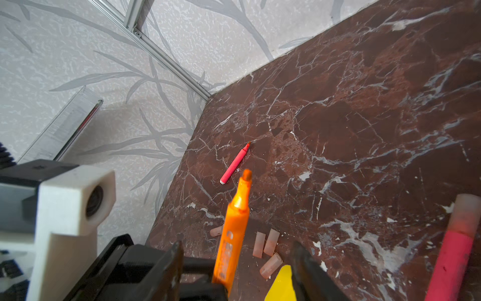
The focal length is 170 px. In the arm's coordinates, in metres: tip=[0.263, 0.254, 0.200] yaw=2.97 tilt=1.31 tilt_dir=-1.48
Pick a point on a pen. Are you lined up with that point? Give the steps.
Pen: pixel (233, 228)
Where the gripper would land if lowered vertically: (346, 282)
Error right in the picture ≈ -0.007 m
Error up in the picture ≈ 0.014 m
Picture right, in the arm's axes = (cos(yaw), sin(yaw)) = (cos(2.97), sin(2.97)) = (-0.985, 0.171)
Picture up, in the arm's axes = (-sin(yaw), cos(yaw)) = (-0.171, -0.985)
Move = error right × picture right + error up × picture up = -0.007 × (-0.985, 0.171) + 0.014 × (-0.171, -0.985) = (0.005, -0.015) m
Goal = tip + move = (0.263, 0.254) + (0.005, -0.015) = (0.268, 0.239) m
Distance to move = √(0.005² + (-0.015)²) = 0.016 m
Lined up (within 0.02 m)? 0.016 < 0.02, so yes
